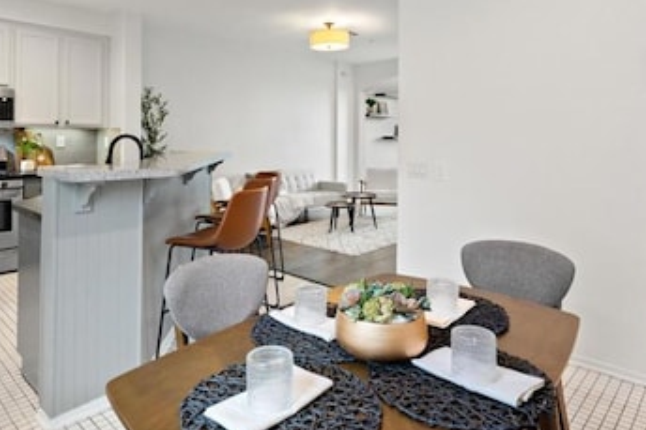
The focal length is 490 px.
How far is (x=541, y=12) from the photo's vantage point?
108 inches

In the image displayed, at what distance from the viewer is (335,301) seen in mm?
1845

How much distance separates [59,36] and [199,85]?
204 centimetres

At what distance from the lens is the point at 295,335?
148 cm

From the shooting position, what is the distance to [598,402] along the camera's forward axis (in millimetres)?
2618

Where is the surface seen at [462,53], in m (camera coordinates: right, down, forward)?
(0.89, -1.06, 3.08)

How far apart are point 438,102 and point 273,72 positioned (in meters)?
4.89

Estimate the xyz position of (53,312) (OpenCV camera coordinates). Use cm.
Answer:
(-120, 42, 217)

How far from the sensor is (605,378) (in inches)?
112

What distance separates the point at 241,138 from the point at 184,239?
4697mm

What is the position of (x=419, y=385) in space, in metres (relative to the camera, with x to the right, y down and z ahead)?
(0.22, 0.39, 1.22)

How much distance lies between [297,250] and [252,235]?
268 cm

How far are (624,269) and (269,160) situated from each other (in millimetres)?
5679

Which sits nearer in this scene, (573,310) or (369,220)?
(573,310)

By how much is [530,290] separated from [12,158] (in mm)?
5025

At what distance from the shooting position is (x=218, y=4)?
490cm

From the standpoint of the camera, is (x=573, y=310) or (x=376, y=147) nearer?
(x=573, y=310)

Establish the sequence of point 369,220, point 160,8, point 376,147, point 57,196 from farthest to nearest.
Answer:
point 376,147
point 369,220
point 160,8
point 57,196

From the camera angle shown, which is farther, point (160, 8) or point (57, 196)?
point (160, 8)

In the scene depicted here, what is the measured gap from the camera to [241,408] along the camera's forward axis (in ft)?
3.55

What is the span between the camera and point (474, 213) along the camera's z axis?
3.17m

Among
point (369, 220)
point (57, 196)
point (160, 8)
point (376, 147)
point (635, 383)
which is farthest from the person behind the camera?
point (376, 147)

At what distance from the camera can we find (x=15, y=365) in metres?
2.83
